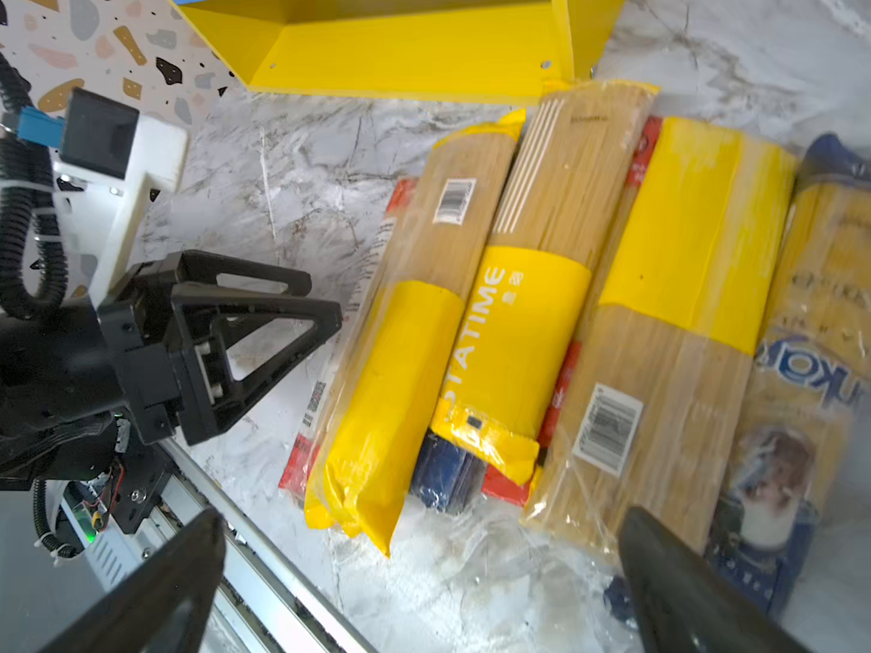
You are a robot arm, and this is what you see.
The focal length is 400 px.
**Is the dark blue pack located at 441,472 on the gripper's right or left side?**
Right

**If the gripper moves 20 centimetres in the direction it points, is it still short of the dark blue pack located at 441,472, or not?**
No

**How much do the fingers need to go left or right to get in line with the dark blue Ankara bag located at 840,316?**
21.2 centimetres right

**Give the along-axis distance from the fingertip plane to the dark blue Ankara bag located at 840,316.**
11.3 centimetres

